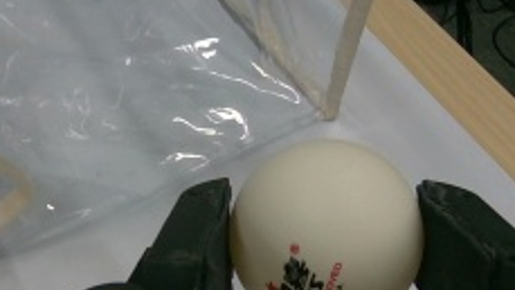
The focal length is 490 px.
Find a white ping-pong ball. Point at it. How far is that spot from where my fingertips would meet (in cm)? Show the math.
Where the fingertips would meet: at (323, 219), depth ≈ 11.2 cm
White ping-pong ball: at (327, 234), depth ≈ 7.3 cm
Ahead = object depth - fingertip depth = 7.3 - 11.2 = -3.9 cm
Right of the fingertips ≈ -0.3 cm
Down from the fingertips ≈ 0.0 cm
Total distance = sqrt(ahead^2 + right^2 + down^2) = sqrt((-3.9)^2 + (-0.3)^2 + 0.0^2) = 3.9 cm
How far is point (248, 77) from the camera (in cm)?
34.4
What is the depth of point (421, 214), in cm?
8.8
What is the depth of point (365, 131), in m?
0.341
